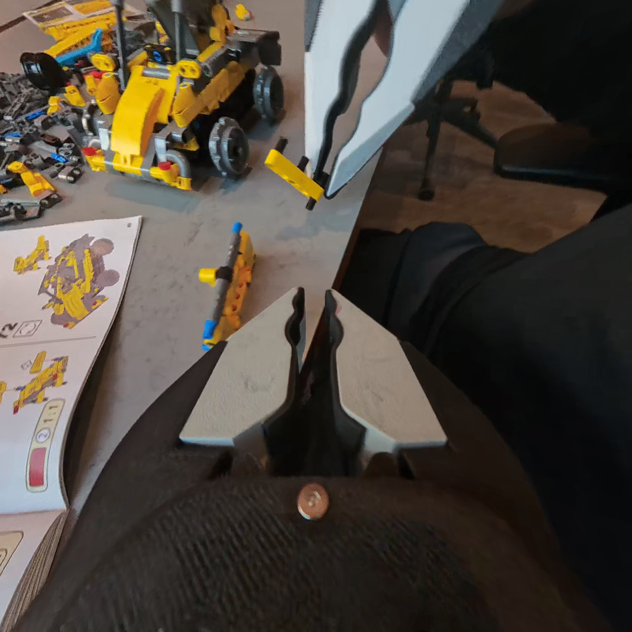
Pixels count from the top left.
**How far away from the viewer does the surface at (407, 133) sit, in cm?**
134.9 centimetres

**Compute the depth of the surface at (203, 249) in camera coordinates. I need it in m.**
0.187 metres

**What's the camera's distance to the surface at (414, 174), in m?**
1.208 metres

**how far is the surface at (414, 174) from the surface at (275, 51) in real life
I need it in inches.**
46.3 inches

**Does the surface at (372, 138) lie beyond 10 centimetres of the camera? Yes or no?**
yes

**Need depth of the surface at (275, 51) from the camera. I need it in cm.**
22.4 centimetres

